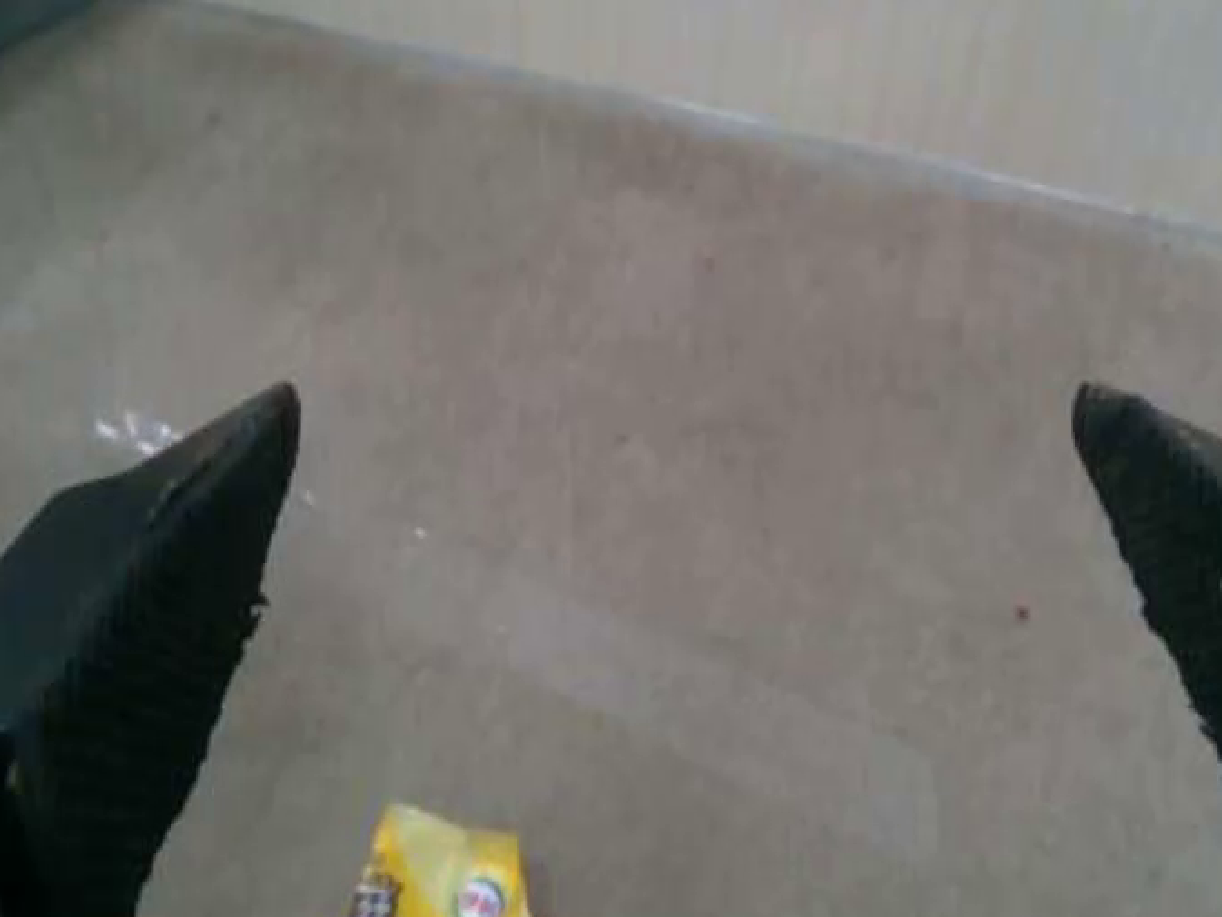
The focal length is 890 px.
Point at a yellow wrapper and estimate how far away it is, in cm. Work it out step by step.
Position in the image: (440, 899)
Edges: (355, 894), (524, 892)
Apparent span = sqrt((524 - 355)^2 + (894 - 892)^2) = 169 px
Real span: about 6.5 cm
Distance from the camera = focal length * real span / apparent span = 890 * 6.5 / 169 = 34.2 cm
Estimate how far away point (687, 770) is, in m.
0.399
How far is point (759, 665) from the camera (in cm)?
43.5
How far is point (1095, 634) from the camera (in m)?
0.451
